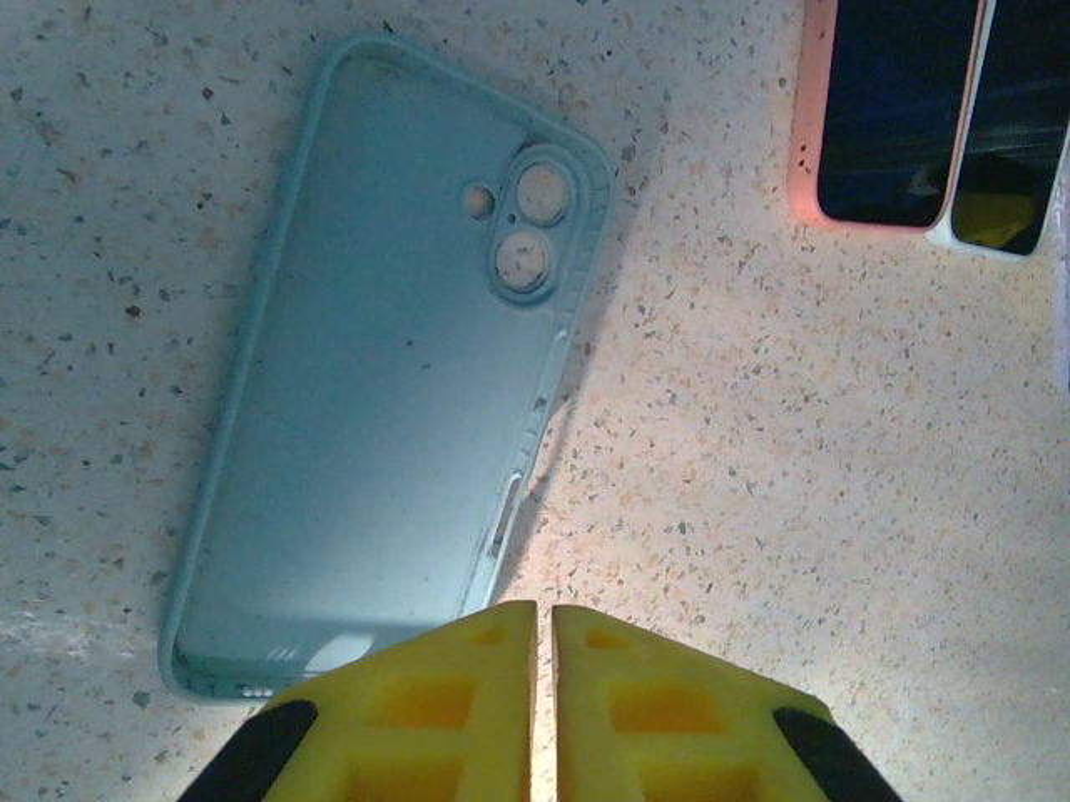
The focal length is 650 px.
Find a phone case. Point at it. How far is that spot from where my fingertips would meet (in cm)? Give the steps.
Where the fingertips would meet: pixel (543, 639), depth ~ 9.3 cm
Phone case: pixel (432, 249), depth ~ 15.6 cm
Forward = object depth - fingertip depth = 15.6 - 9.3 = 6.3 cm
Right of the fingertips ~ -2.6 cm
Down from the fingertips ~ -7.0 cm
Distance = sqrt(forward**2 + right**2 + down**2) = sqrt(6.3**2 + (-2.6)**2 + (-7.0)**2) = 9.8 cm
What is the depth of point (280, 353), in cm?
14.3
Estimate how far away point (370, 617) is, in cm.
16.7
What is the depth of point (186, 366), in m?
0.135
